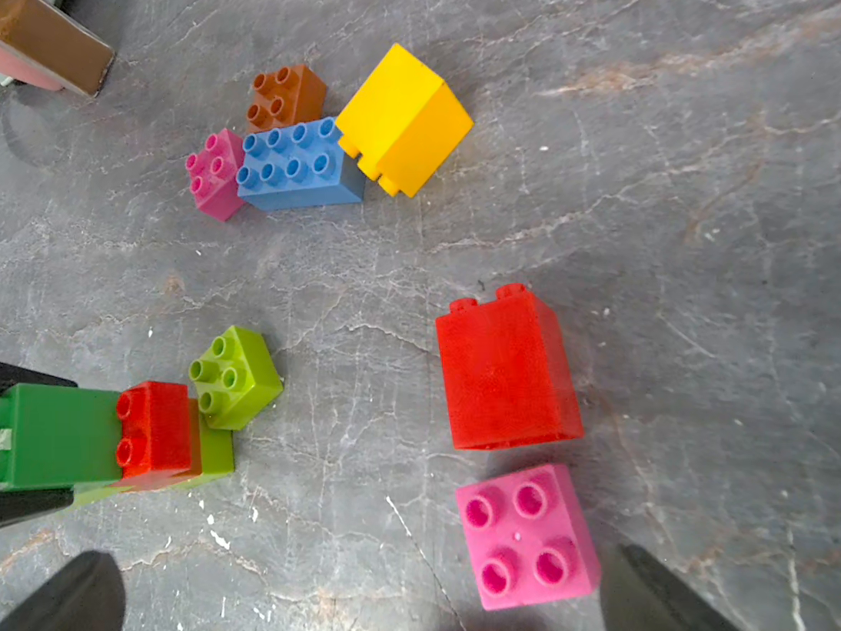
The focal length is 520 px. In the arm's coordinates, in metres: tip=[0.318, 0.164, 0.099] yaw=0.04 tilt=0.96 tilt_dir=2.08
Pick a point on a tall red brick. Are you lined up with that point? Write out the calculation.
Tall red brick: pixel (506, 372)
Spot straight below the gripper: (495, 541)
Offset right in the picture ≈ 0.013 m
Offset up in the picture ≈ 0.043 m
Picture right, in the arm's axes = (cos(yaw), sin(yaw)) = (cos(0.04), sin(0.04)) = (0.999, 0.040)
Picture up, in the arm's axes = (-sin(yaw), cos(yaw)) = (-0.040, 0.999)
Move = offset right * picture right + offset up * picture up = 0.013 * (0.999, 0.040) + 0.043 * (-0.040, 0.999) = (0.011, 0.043) m
Target = tip + move = (0.318, 0.164) + (0.011, 0.043) = (0.329, 0.207) m
Length of the move = sqrt(0.011^2 + 0.043^2) = 0.044 m
Lined up (within 0.02 m)? 0.044 >= 0.02, so no
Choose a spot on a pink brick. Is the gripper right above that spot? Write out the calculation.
Pink brick: pixel (522, 535)
Spot straight below the gripper: (495, 541)
Offset right in the picture ≈ 0.008 m
Offset up in the picture ≈ 0.002 m
Picture right, in the arm's axes = (cos(yaw), sin(yaw)) = (cos(0.04), sin(0.04)) = (0.999, 0.040)
Picture up, in the arm's axes = (-sin(yaw), cos(yaw)) = (-0.040, 0.999)
Move = offset right * picture right + offset up * picture up = 0.008 * (0.999, 0.040) + 0.002 * (-0.040, 0.999) = (0.008, 0.002) m
Target = tip + move = (0.318, 0.164) + (0.008, 0.002) = (0.326, 0.166) m
Length of the move = sqrt(0.008^2 + 0.002^2) = 0.008 m
Lined up (within 0.02 m)? 0.008 < 0.02, so yes
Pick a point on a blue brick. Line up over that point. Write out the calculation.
Blue brick: pixel (301, 163)
Spot straight below the gripper: (495, 541)
Offset right in the picture ≈ -0.072 m
Offset up in the picture ≈ 0.140 m
Picture right, in the arm's axes = (cos(yaw), sin(yaw)) = (cos(0.04), sin(0.04)) = (0.999, 0.040)
Picture up, in the arm's axes = (-sin(yaw), cos(yaw)) = (-0.040, 0.999)
Move = offset right * picture right + offset up * picture up = -0.072 * (0.999, 0.040) + 0.140 * (-0.040, 0.999) = (-0.078, 0.137) m
Target = tip + move = (0.318, 0.164) + (-0.078, 0.137) = (0.240, 0.301) m
Length of the move = sqrt((-0.078)^2 + 0.137^2) = 0.158 m
Lined up before moving (within 0.02 m)? 0.158 >= 0.02, so no
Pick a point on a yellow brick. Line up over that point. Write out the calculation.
Yellow brick: pixel (406, 120)
Spot straight below the gripper: (495, 541)
Offset right in the picture ≈ -0.016 m
Offset up in the picture ≈ 0.134 m
Picture right, in the arm's axes = (cos(yaw), sin(yaw)) = (cos(0.04), sin(0.04)) = (0.999, 0.040)
Picture up, in the arm's axes = (-sin(yaw), cos(yaw)) = (-0.040, 0.999)
Move = offset right * picture right + offset up * picture up = -0.016 * (0.999, 0.040) + 0.134 * (-0.040, 0.999) = (-0.021, 0.133) m
Target = tip + move = (0.318, 0.164) + (-0.021, 0.133) = (0.297, 0.297) m
Length of the move = sqrt((-0.021)^2 + 0.133^2) = 0.135 m
Lined up before moving (within 0.02 m)? 0.135 >= 0.02, so no
